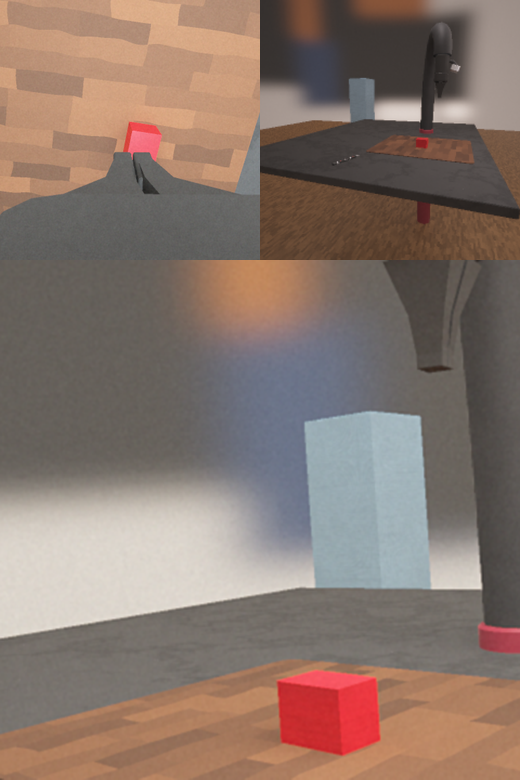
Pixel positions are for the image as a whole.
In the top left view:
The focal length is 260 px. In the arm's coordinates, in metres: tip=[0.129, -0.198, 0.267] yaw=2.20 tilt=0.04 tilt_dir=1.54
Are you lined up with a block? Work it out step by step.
Block: at (142, 139)
Spot straight below the gripper: (112, 90)
Error right in the image: about 0.035 m
Error up in the image: about -0.053 m
Image right, in the arm's axes = (cos(yaw), sin(yaw)) = (cos(2.20), sin(2.20)) = (-0.589, 0.808)
Image up, in the arm's axes = (-sin(yaw), cos(yaw)) = (-0.808, -0.589)
Move = error right * image right + error up * image up = 0.035 * (-0.589, 0.808) + (-0.053) * (-0.808, -0.589) = (0.022, 0.059) m
Target = tip + move = (0.129, -0.198) + (0.022, 0.059) = (0.151, -0.139) m
Length of the move = sqrt(0.022^2 + 0.059^2) = 0.063 m
Lined up (within 0.02 m)? 0.063 >= 0.02, so no
